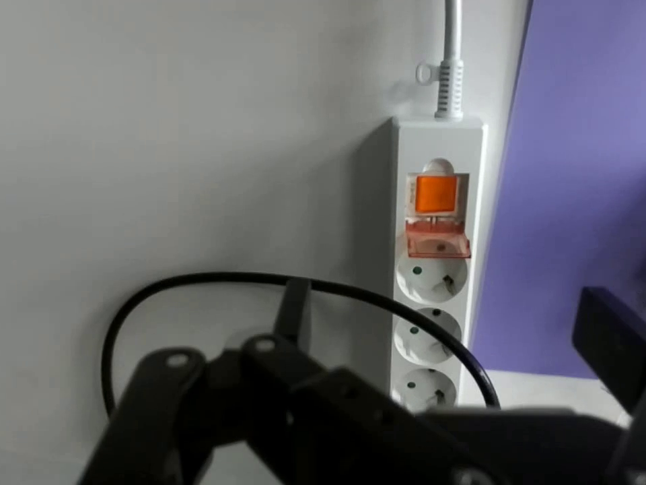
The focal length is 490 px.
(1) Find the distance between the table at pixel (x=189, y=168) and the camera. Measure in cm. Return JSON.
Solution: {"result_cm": 31.6}
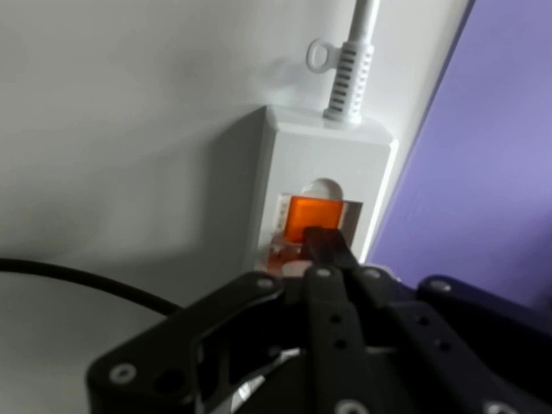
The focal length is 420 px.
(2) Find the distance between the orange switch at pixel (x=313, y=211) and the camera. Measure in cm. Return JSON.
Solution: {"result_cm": 17.1}
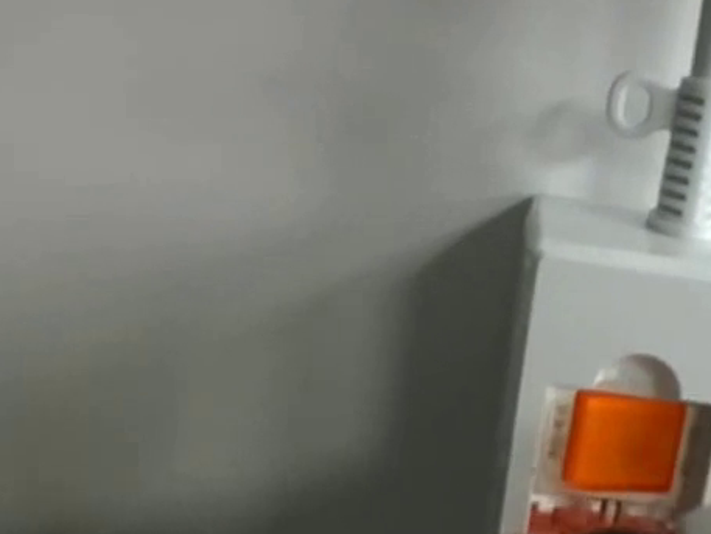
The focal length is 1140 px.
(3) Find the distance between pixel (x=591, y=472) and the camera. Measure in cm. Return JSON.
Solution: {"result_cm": 21.4}
